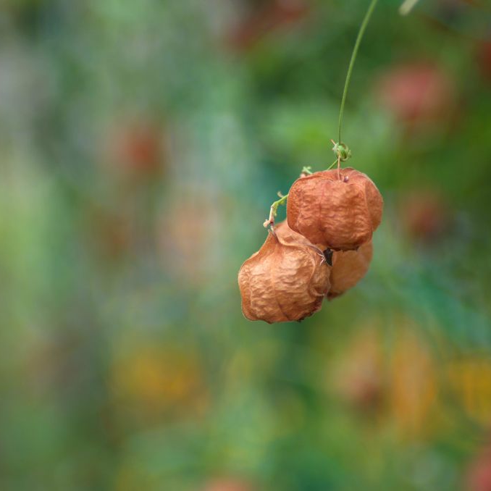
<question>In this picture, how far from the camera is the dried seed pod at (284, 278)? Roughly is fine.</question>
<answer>0.32 metres</answer>
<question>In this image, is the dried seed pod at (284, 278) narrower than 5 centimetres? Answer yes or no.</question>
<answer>yes</answer>
